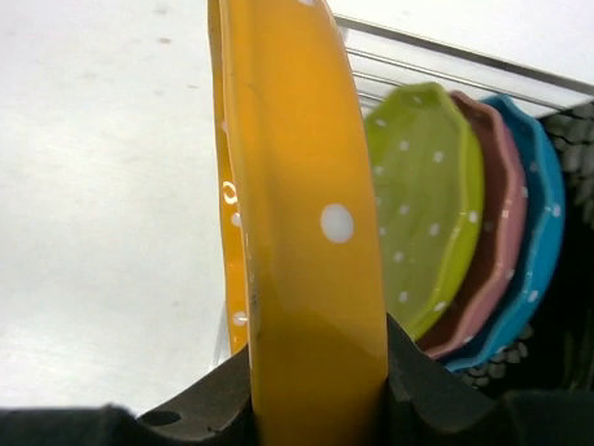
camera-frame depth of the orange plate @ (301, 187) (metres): 0.087
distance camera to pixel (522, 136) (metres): 0.296
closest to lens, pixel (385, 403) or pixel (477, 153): pixel (385, 403)
